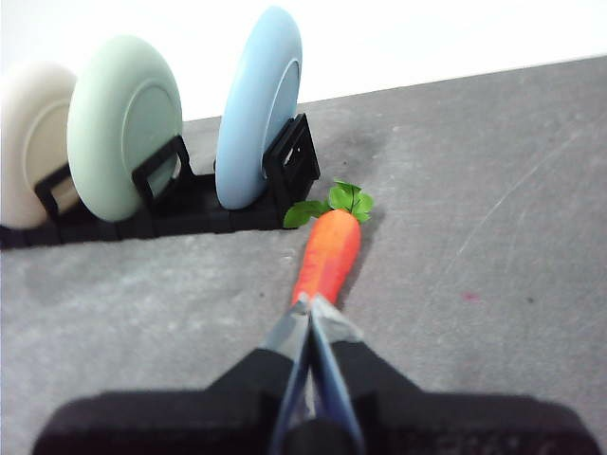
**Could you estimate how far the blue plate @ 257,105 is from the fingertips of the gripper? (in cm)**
25 centimeters in a straight line.

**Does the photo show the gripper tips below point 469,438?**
No.

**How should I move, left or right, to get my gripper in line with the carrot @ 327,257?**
Right, no doubt.

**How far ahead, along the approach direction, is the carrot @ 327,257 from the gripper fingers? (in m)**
0.18 meters or so.

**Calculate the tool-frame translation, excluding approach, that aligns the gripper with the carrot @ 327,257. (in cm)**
It's 1 centimeter right and 7 centimeters down in the gripper's frame.

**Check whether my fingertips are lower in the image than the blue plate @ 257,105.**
Yes.

